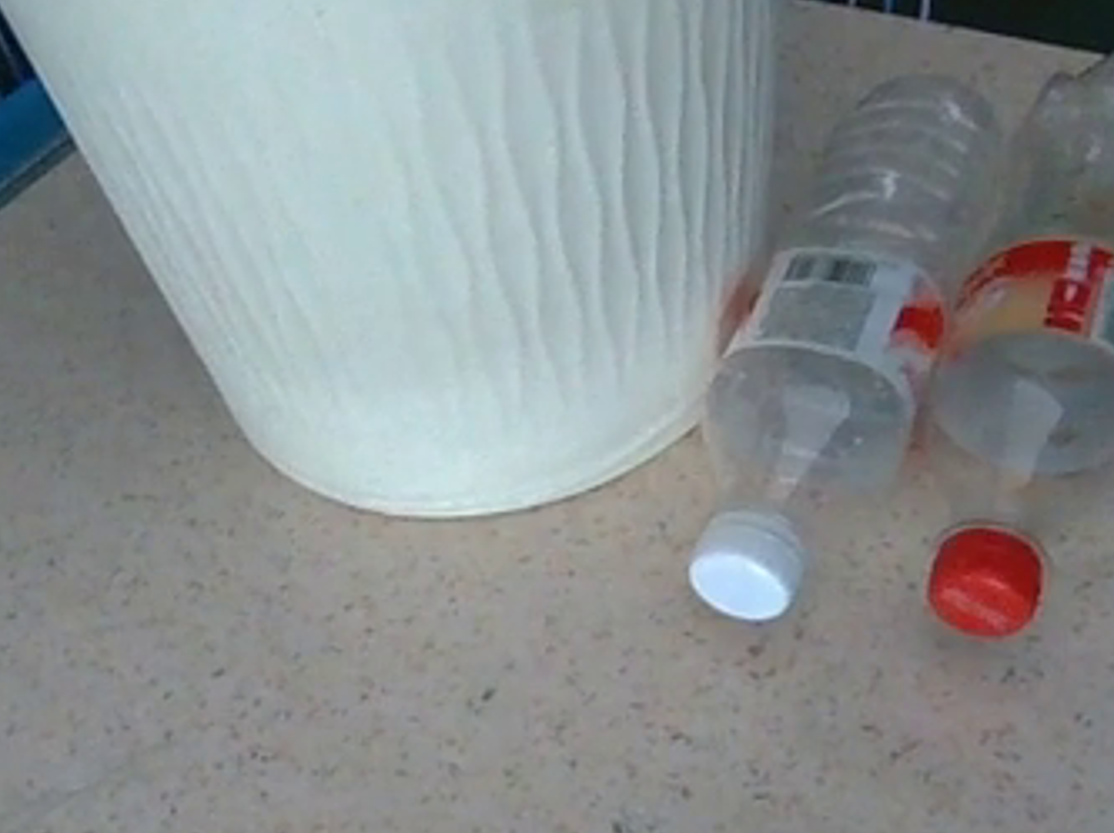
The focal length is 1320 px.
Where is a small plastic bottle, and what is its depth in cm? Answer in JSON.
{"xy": [814, 399], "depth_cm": 40.0}
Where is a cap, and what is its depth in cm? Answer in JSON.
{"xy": [991, 573], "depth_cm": 36.1}
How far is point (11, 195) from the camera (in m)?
0.677
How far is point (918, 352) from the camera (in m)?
0.411
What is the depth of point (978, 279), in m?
0.425
